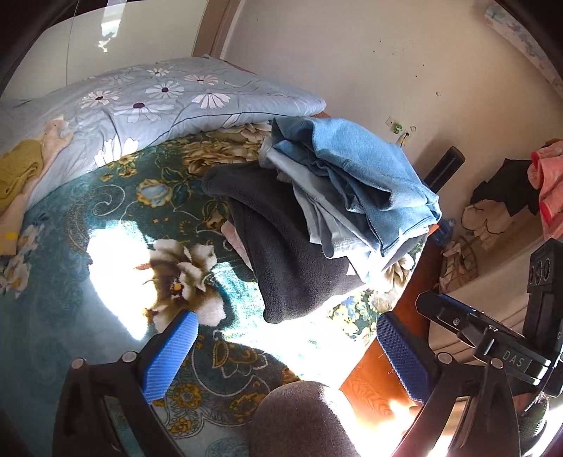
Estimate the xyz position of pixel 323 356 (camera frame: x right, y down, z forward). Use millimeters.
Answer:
(65, 183, 309)

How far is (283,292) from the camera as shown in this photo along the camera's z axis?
0.684 feet

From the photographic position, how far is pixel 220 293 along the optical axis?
0.307 meters

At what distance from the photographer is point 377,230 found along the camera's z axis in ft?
0.620

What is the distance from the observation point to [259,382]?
259 millimetres

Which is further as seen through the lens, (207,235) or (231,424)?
(207,235)

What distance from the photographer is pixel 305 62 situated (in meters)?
1.376

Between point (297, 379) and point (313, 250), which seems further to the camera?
point (297, 379)

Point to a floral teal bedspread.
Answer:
(70, 246)

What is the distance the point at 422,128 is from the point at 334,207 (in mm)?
1657

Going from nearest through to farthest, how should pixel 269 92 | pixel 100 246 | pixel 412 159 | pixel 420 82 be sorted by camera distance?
pixel 100 246
pixel 269 92
pixel 420 82
pixel 412 159

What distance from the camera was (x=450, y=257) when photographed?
125.7 cm

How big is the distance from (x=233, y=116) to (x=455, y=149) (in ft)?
4.743

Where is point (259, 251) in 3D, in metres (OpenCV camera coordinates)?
(-0.022, 0.009, 0.212)

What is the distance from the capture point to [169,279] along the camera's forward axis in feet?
0.946

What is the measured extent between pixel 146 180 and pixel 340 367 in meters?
0.500

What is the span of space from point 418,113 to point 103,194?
182.6 centimetres

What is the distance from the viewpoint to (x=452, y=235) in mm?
1440
